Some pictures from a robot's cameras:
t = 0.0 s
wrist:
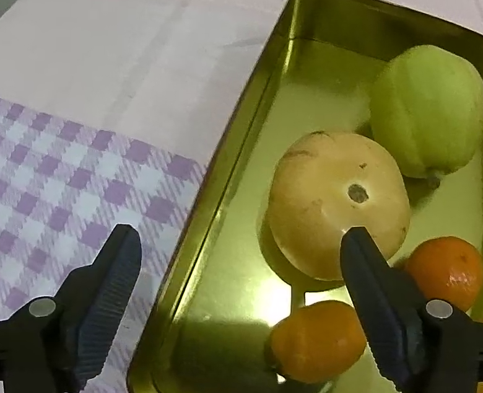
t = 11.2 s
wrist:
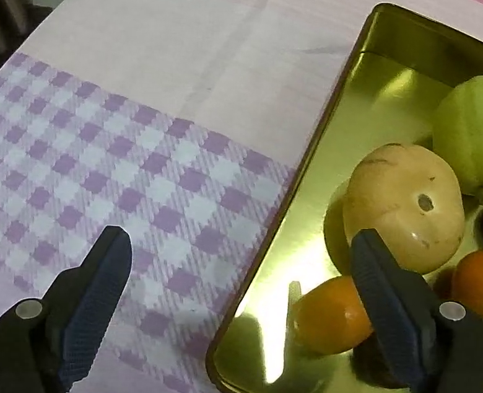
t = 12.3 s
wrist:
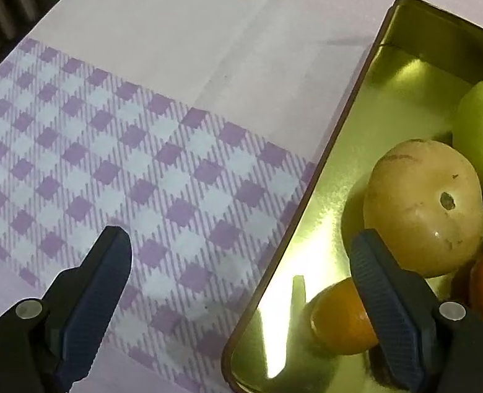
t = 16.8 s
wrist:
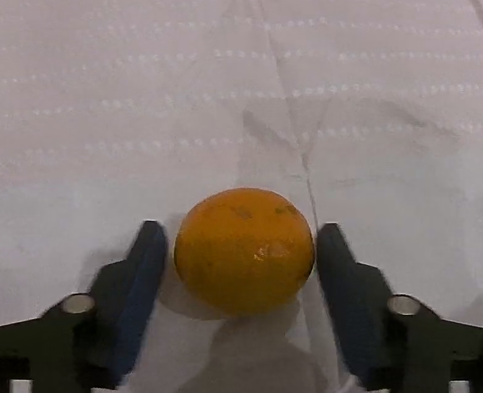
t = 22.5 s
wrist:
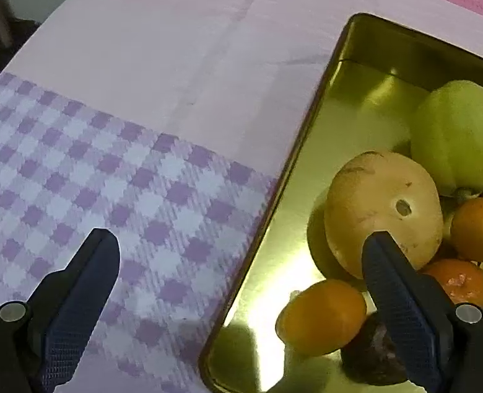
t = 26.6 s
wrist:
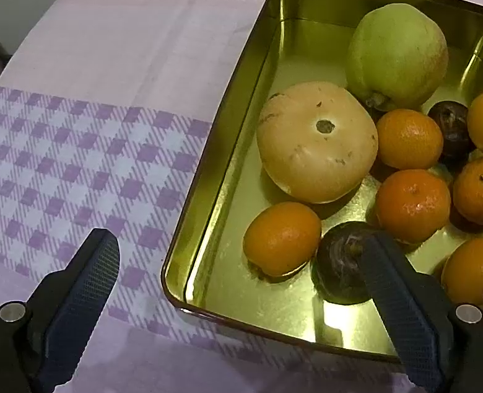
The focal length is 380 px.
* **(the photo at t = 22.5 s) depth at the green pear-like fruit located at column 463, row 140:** 18 cm.
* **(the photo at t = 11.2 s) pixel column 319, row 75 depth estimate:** 24 cm.
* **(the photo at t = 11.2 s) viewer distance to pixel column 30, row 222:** 20 cm.
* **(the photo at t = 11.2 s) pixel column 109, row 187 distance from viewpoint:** 21 cm.
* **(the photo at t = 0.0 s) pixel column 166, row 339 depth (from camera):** 17 cm.
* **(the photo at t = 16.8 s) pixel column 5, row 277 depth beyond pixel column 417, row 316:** 5 cm.
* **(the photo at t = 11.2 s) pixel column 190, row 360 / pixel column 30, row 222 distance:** 12 cm.
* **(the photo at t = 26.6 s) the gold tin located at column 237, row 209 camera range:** 22 cm.
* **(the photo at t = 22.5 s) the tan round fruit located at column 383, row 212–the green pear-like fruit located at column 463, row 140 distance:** 7 cm.
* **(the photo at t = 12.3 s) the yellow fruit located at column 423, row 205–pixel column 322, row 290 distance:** 7 cm.
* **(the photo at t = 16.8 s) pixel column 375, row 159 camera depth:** 15 cm.
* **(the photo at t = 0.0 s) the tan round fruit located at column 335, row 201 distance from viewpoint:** 15 cm.
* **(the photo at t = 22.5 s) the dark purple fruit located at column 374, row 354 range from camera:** 16 cm.
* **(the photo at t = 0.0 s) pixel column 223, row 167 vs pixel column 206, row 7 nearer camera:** Pixel column 223, row 167.
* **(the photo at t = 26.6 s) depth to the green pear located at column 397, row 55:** 19 cm.
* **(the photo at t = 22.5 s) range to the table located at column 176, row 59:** 26 cm.
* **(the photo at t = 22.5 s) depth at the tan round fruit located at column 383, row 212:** 16 cm.
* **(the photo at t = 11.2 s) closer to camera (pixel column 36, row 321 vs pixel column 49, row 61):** Pixel column 36, row 321.
